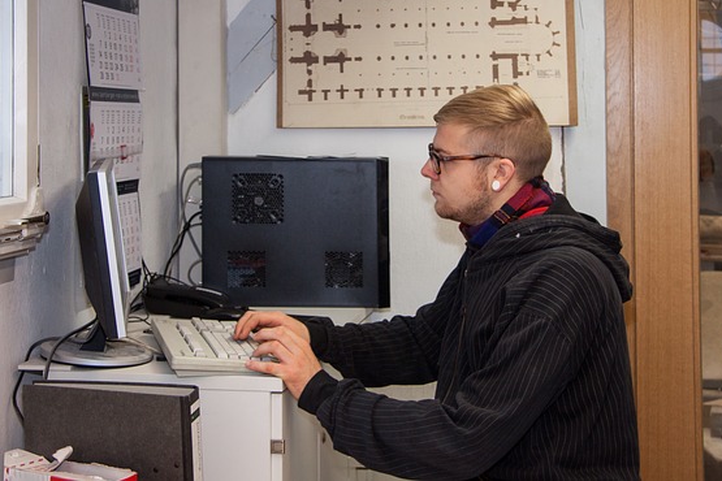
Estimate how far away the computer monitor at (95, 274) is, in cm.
165.4
